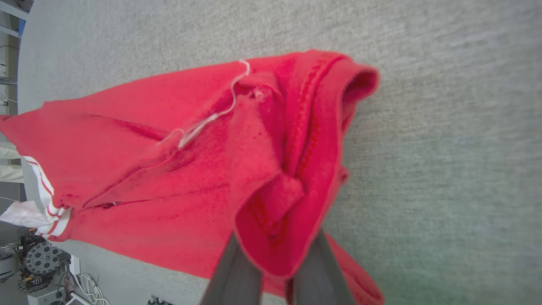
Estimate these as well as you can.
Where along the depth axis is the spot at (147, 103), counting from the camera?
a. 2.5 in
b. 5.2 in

b

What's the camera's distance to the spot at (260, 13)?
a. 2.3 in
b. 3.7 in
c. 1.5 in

b

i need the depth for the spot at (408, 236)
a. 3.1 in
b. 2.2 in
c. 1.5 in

a

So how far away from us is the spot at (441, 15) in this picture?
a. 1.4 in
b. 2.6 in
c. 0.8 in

b

